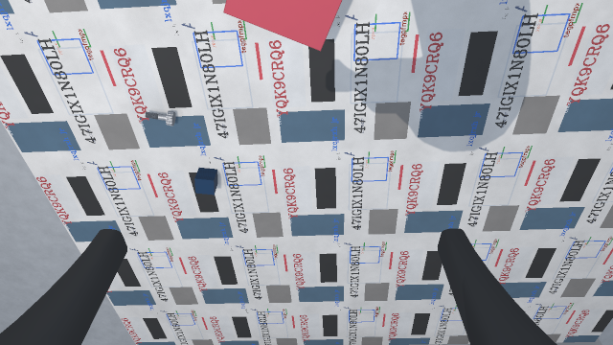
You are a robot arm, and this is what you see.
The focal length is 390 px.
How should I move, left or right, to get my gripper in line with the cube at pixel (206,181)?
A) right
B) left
B
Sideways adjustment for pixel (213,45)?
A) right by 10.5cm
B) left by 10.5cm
B
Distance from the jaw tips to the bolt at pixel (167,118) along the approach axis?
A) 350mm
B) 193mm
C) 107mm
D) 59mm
A
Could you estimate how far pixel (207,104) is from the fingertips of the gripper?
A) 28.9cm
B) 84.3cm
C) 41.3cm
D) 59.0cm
C
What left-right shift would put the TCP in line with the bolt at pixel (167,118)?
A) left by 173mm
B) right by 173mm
A
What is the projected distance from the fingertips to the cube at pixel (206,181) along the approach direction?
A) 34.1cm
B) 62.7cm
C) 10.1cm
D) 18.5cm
A
